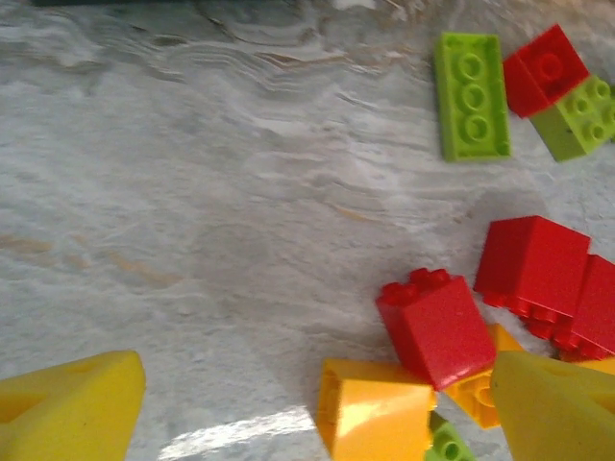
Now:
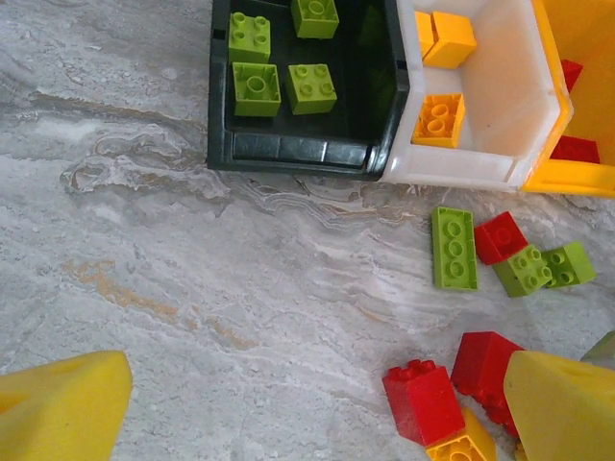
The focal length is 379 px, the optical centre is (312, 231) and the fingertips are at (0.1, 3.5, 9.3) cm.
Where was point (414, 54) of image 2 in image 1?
out of view
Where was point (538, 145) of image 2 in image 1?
out of view
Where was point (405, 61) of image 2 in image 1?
out of view
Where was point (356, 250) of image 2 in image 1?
[320, 119]
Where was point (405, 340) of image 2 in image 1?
[405, 243]
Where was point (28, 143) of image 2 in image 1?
out of view
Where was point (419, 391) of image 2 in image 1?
[427, 314]
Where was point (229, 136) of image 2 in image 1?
out of view
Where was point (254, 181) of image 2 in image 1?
[140, 29]
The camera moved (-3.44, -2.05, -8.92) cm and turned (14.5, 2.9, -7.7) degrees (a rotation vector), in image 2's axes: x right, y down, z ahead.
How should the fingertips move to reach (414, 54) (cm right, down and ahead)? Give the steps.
Match in image 1: out of view, so can't triangulate
Estimated depth ≈ 24.3 cm
Right of the camera ≈ 6.6 cm
Down from the camera ≈ -11.5 cm
Offset = (right, down, depth) - fingertips = (6.6, -11.5, 24.3) - (0.1, 3.5, 9.3) = (6.5, -15.0, 15.0) cm
Would the fingertips close on that exact spot? no
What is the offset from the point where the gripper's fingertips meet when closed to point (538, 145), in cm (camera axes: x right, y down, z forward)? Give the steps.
Match in image 1: out of view, so can't triangulate
Estimated depth ≈ 27.9 cm
Right of the camera ≈ 16.9 cm
Down from the camera ≈ -6.4 cm
Offset = (right, down, depth) - fingertips = (16.9, -6.4, 27.9) - (0.1, 3.5, 9.3) = (16.8, -9.9, 18.6) cm
Would the fingertips close on that exact spot? no
